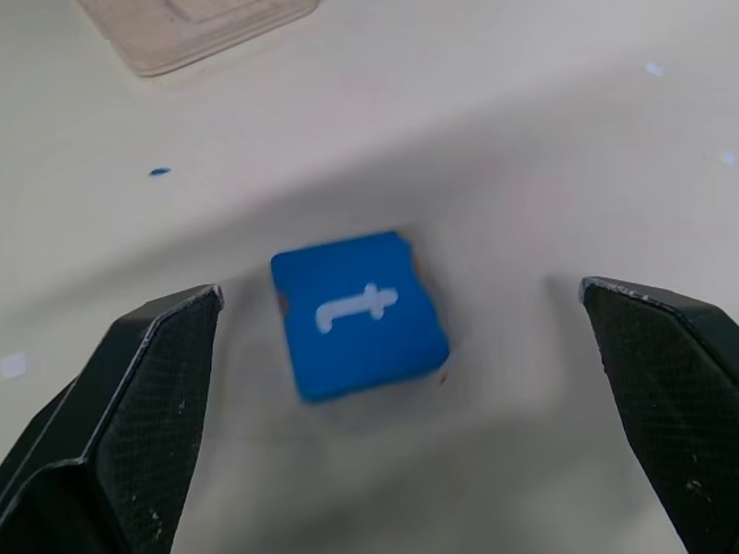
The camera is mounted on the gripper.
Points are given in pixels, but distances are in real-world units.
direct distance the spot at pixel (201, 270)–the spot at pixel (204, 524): 5 centimetres
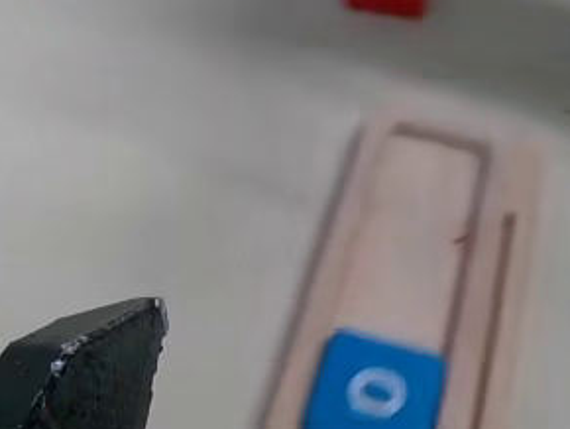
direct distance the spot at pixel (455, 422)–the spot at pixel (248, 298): 7 centimetres
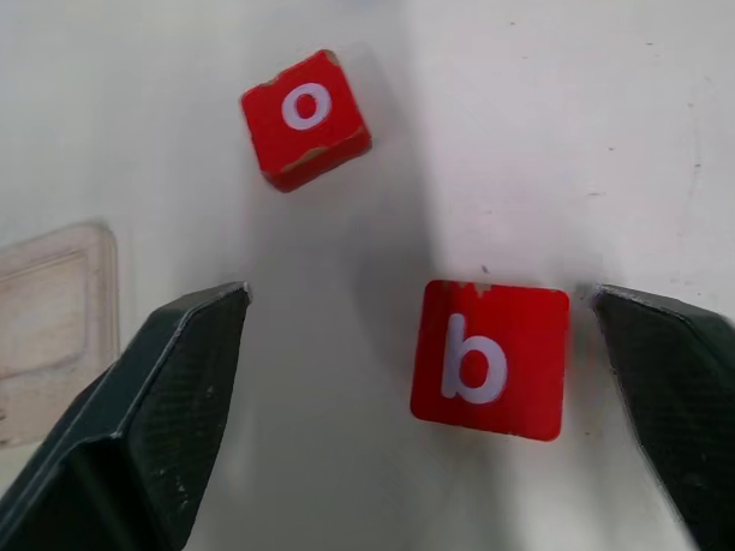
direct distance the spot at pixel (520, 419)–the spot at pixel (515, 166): 6 centimetres
